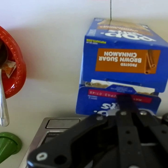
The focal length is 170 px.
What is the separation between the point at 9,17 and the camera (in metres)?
0.304

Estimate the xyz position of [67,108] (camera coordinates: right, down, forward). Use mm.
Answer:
(-36, 54, 380)

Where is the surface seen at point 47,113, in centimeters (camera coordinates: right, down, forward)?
(-8.2, 6.6, 39.2)

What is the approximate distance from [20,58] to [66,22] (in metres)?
0.098

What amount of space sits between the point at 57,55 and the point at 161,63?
0.211 m

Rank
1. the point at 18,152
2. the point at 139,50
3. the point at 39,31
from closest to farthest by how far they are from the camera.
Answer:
1. the point at 139,50
2. the point at 39,31
3. the point at 18,152

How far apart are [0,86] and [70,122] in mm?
145

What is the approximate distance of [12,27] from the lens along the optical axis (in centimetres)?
31.2

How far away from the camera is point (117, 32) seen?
0.189 meters

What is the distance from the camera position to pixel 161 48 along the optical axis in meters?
0.153

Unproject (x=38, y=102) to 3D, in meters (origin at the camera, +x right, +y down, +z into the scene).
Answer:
(-0.100, 0.042, 0.382)

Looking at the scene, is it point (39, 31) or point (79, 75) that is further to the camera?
point (79, 75)

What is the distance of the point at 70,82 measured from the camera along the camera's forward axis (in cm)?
34.8

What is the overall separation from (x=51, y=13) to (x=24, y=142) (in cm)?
32.4

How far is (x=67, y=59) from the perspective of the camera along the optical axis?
0.326 m

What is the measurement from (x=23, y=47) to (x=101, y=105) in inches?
8.43

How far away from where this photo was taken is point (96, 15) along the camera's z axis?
11.14 inches

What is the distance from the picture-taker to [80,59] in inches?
12.70

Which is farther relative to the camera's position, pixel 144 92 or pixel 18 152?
pixel 18 152

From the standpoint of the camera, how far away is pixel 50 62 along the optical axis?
0.334m

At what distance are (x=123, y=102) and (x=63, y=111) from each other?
0.830ft

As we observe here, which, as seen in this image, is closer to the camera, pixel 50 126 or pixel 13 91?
pixel 13 91

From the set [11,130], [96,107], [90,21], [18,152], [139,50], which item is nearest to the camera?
[139,50]
